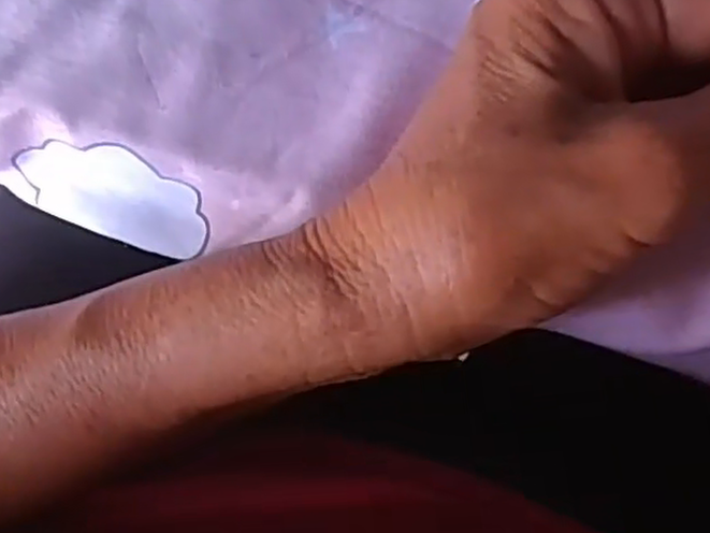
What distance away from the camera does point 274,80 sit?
23.2 centimetres

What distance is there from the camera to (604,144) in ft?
0.508

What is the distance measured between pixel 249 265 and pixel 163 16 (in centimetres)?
10.0

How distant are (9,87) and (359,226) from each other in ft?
0.428

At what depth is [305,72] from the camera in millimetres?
232

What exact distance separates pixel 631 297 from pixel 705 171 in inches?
3.03

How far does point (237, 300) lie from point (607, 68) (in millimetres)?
91

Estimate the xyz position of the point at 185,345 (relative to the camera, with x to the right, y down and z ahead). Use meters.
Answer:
(-0.037, 0.017, 0.172)

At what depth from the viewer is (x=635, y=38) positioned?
173 mm

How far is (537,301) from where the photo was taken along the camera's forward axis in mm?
162

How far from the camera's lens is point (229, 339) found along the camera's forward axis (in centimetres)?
17.0

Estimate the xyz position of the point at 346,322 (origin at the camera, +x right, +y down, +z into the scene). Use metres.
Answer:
(-0.002, 0.012, 0.164)

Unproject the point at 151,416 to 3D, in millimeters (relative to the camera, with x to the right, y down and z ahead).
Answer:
(-47, 35, 180)

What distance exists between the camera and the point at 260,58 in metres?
0.231

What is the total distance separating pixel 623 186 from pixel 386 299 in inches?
1.96

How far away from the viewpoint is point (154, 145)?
23.3 cm

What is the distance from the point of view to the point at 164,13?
23.1 cm

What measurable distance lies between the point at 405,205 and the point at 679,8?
73mm
